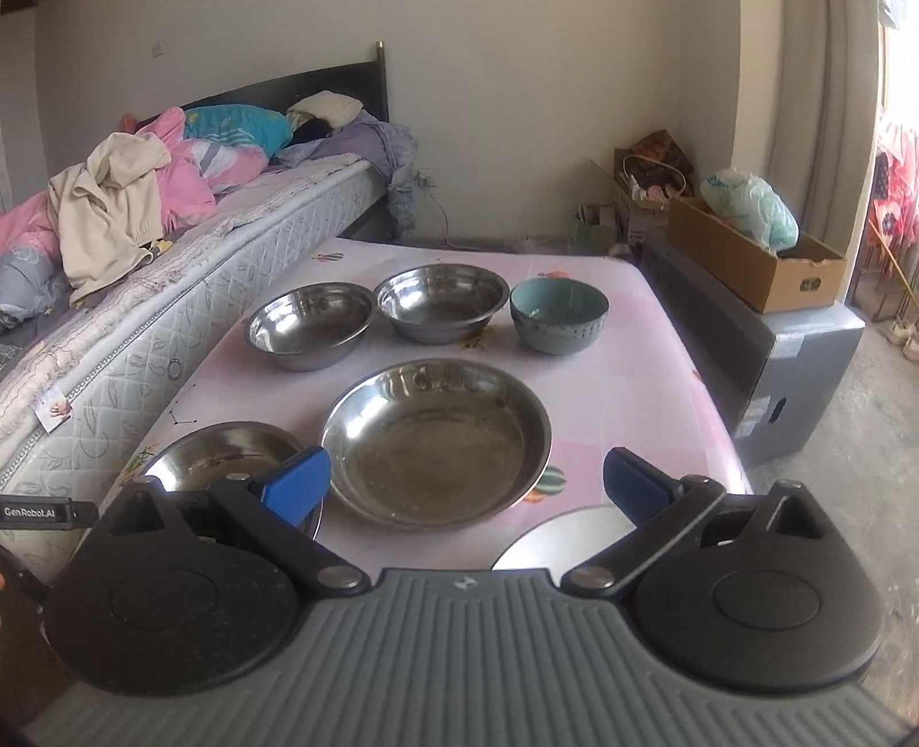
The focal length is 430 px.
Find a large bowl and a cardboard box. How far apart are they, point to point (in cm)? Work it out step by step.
Large bowl: pixel (438, 442), depth ~ 38.2 cm
Cardboard box: pixel (805, 278), depth ~ 65.7 cm
Gap across the image ~ 74.4 cm
Depth gap = 65.7 - 38.2 = 27.5 cm
Total distance = sqrt(gap across the image**2 + depth gap**2) = sqrt(74.4**2 + 27.5**2) = 79.3 cm
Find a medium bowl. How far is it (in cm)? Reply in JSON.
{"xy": [221, 450], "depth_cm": 34.8}
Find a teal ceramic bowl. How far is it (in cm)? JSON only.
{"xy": [553, 330], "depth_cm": 44.5}
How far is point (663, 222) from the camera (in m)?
1.466
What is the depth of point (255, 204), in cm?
99.1
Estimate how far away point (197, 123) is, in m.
1.396
